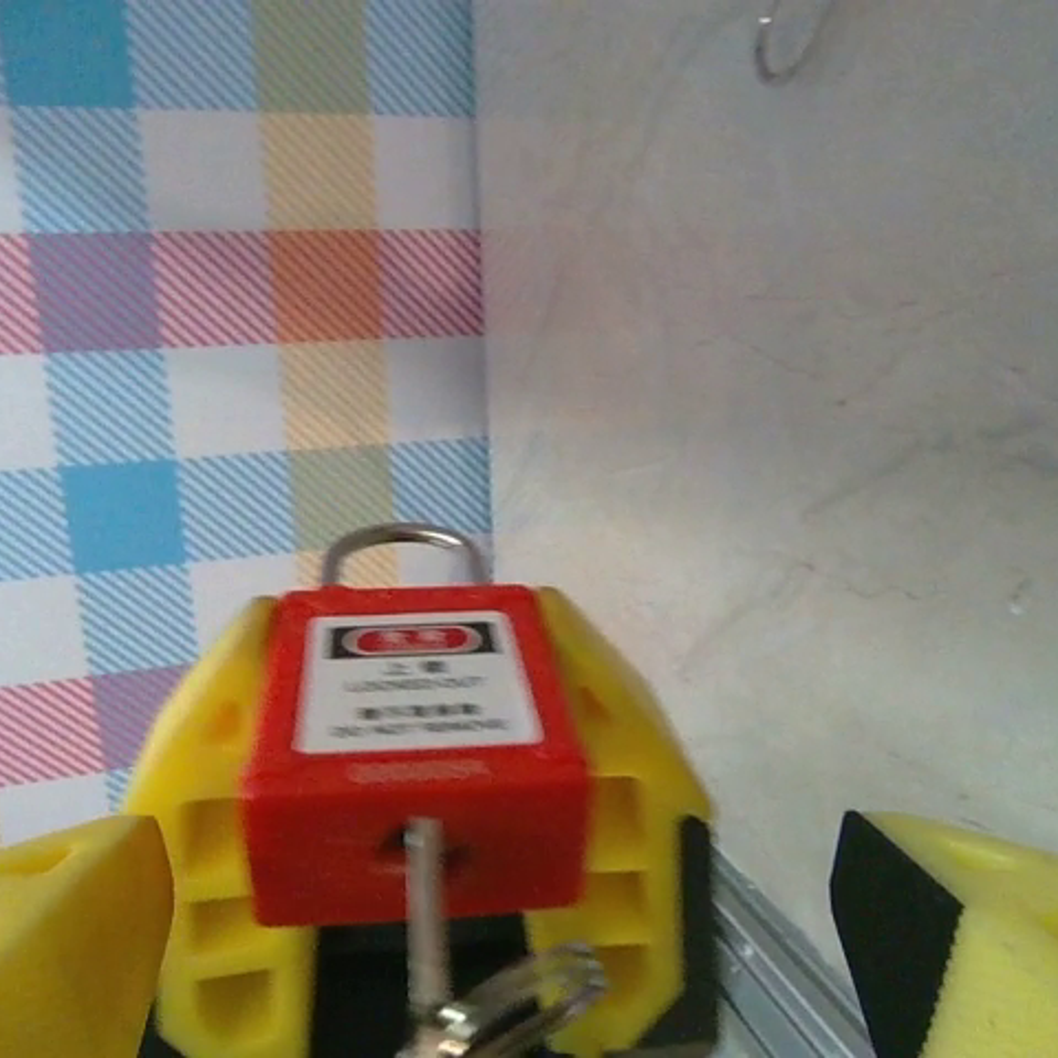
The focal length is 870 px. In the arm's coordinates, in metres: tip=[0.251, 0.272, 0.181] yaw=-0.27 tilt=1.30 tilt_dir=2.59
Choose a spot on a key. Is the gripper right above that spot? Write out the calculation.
Key: at (428, 904)
Where the gripper would land: (501, 858)
Error right in the image ≈ 0.001 m
Error up in the image ≈ -0.003 m
Image right, in the arm's axes = (cos(yaw), sin(yaw)) = (cos(-0.27), sin(-0.27)) = (0.964, -0.267)
Image up, in the arm's axes = (-sin(yaw), cos(yaw)) = (0.267, 0.964)
Move = error right · image right + error up · image up = 0.001 · (0.964, -0.267) + (-0.003) · (0.267, 0.964) = (0.000, -0.003) m
Target = tip + move = (0.251, 0.272) + (0.000, -0.003) = (0.251, 0.269) m
Distance to move = √(0.000² + (-0.003)²) = 0.003 m
Lined up (within 0.02 m)? 0.003 < 0.02, so yes
